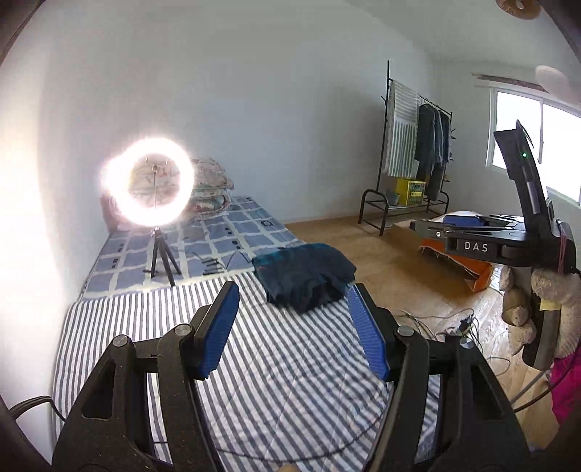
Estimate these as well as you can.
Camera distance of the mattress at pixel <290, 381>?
45.3 cm
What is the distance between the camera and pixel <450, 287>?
131.1 cm
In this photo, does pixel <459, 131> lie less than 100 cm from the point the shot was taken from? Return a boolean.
false
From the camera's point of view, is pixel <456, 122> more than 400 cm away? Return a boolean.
false
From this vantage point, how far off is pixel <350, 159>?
217.8 cm
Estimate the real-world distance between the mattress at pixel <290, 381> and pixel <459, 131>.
354.0 cm
